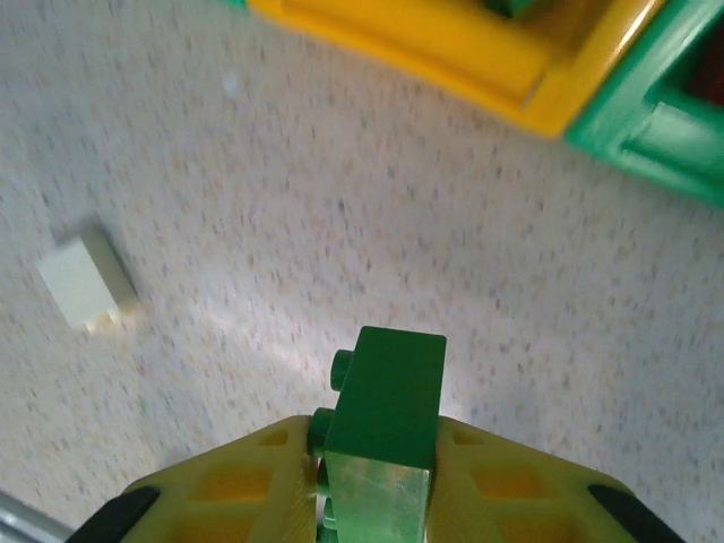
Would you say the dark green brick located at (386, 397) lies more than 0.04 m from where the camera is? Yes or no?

yes

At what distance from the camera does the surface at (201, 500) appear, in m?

Around 0.06 m.

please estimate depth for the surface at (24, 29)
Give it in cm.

I'd say 21 cm.

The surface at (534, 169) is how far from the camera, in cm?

It's roughly 18 cm from the lens.

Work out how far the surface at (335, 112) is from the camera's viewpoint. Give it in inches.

It's roughly 8 in from the lens.

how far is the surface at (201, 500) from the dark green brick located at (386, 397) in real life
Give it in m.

About 0.04 m, straight-line.

